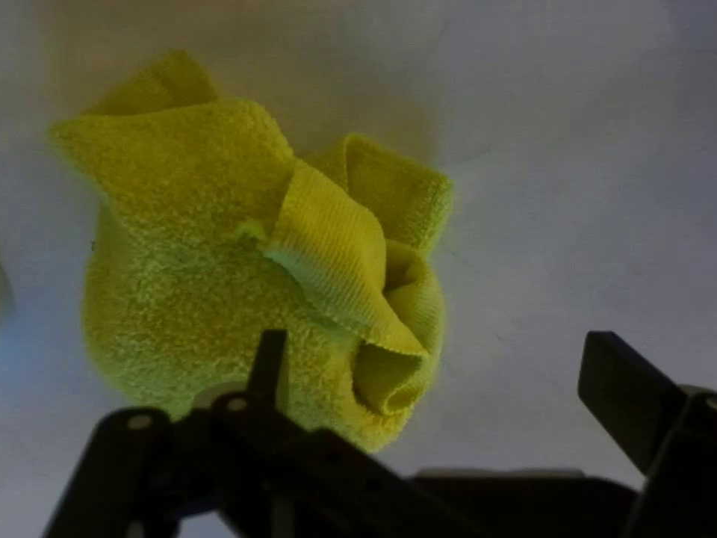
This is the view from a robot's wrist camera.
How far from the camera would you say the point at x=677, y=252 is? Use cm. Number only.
25.8
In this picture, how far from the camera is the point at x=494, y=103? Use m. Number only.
0.240
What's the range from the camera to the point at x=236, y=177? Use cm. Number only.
18.2
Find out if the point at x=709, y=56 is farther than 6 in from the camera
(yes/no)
yes
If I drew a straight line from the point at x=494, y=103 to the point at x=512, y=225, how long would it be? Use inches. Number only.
2.1
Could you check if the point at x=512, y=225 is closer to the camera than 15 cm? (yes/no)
no
